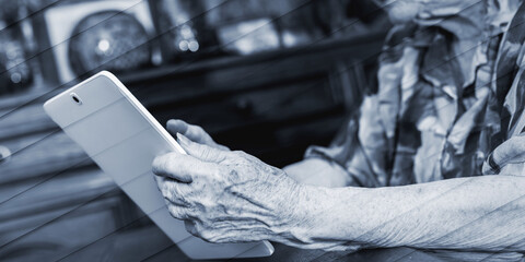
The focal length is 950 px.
Comparing the point at <441, 117> and the tablet located at <131, 154>, the smaller distance from the camera belongs to the tablet located at <131, 154>.
The range from the camera to the point at <267, 182> is 35.6 inches.
From the look of it, the point at <393, 82> is 52.0 inches from the camera.
The camera sees the point at <270, 191> at a depth of 35.6 inches.
